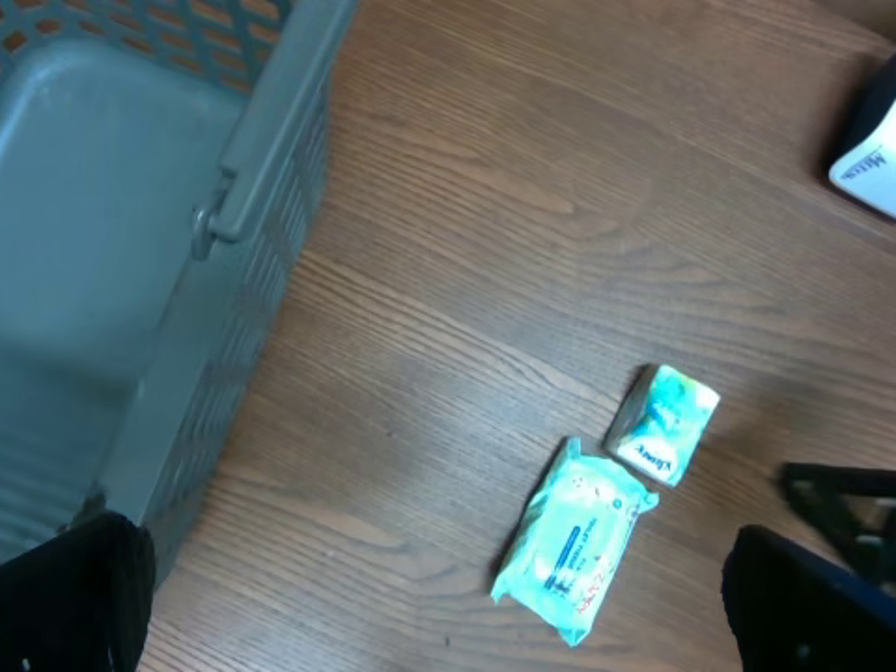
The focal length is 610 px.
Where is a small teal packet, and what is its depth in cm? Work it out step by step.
Position in the image: (590, 501)
Opposite edges: (536, 612), (614, 461)
Size in pixels = √((614 - 536)² + (612 - 461)²) = 170 px
Physical size ≈ 11.8 cm
Depth = focal length · physical size / size in pixels = 610 · 11.8 / 170 = 42.3 cm
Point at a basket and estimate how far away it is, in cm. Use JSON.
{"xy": [81, 139], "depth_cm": 42.4}
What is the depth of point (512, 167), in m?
0.47
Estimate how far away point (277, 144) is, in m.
0.18
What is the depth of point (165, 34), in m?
0.38
